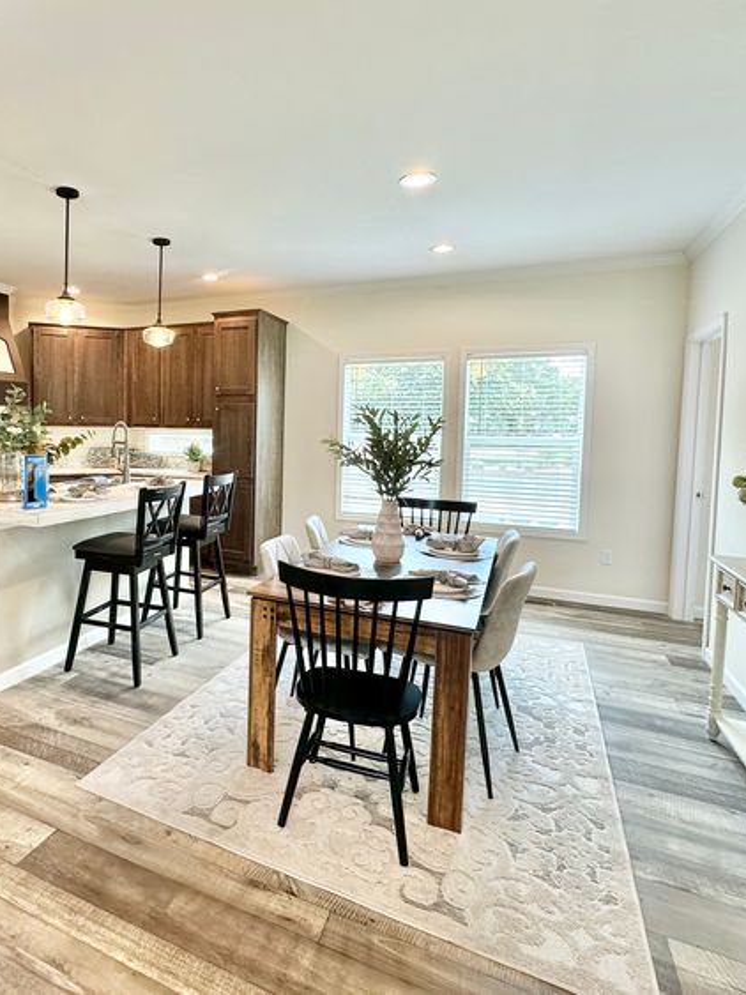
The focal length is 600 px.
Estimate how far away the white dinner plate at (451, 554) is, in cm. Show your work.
Endpoints: (424, 553), (483, 556)
Actual span ≈ 30.0 cm
Span in the image = √((483 − 424)² + (556 − 553)²) = 59 px
Depth = focal length × actual span ÷ span in the image = 600 × 30.0 ÷ 59 = 305.1 cm
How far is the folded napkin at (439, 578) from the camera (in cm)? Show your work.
Endpoints: (411, 571), (479, 584)
Actual span ≈ 29.5 cm
Span in the image = √((479 − 411)² + (584 − 571)²) = 69 px
Depth = focal length × actual span ÷ span in the image = 600 × 29.5 ÷ 69 = 256.5 cm
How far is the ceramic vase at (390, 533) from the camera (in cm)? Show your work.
Endpoints: (387, 497), (387, 569)
Actual span ≈ 34.5 cm
Span in the image = 569 − 497 = 72 px
Depth = focal length × actual span ÷ span in the image = 600 × 34.5 ÷ 72 = 287.5 cm
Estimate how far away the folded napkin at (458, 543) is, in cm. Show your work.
Endpoints: (427, 543), (481, 543)
Actual span ≈ 29.8 cm
Span in the image = 481 − 427 = 54 px
Depth = focal length × actual span ÷ span in the image = 600 × 29.8 ÷ 54 = 331.1 cm
